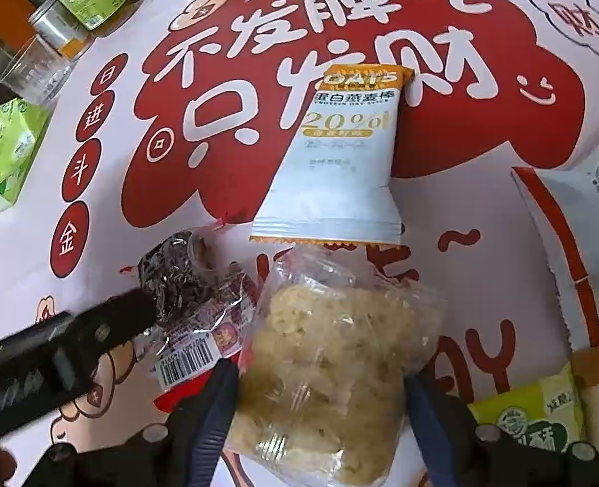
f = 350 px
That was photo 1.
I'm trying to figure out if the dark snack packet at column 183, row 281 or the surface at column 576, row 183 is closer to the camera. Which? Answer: The surface at column 576, row 183.
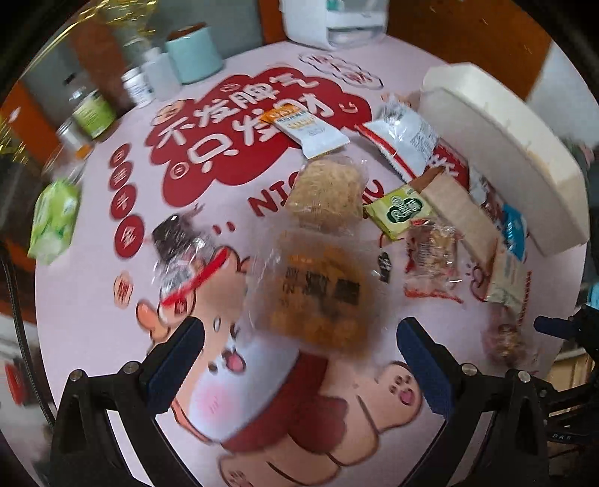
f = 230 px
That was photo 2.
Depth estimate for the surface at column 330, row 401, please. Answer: 6 inches.
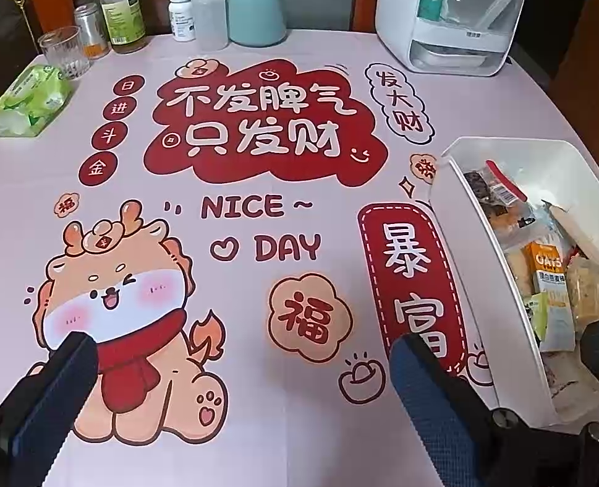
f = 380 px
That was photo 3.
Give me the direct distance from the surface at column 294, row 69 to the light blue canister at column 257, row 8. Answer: 5 inches.
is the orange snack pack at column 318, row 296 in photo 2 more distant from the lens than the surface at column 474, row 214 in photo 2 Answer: No.
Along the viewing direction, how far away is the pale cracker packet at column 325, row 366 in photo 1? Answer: 4 inches.
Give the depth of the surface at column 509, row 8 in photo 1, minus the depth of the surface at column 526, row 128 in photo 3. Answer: -15 inches.
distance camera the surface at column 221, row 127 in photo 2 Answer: 11 inches.
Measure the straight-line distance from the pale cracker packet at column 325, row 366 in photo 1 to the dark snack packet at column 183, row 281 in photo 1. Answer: 4 inches.
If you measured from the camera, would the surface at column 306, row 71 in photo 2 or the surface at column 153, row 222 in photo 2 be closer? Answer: The surface at column 153, row 222 in photo 2.
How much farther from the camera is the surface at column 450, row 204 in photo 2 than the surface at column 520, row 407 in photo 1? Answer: 4 inches.
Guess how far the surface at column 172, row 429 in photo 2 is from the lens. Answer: 6 inches.
